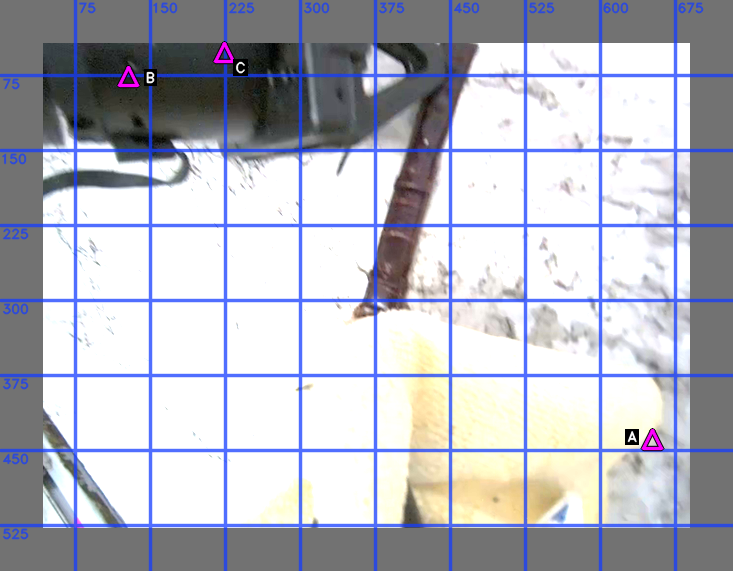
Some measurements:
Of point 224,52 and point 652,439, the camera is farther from point 652,439.
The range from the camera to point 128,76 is 85 millimetres.
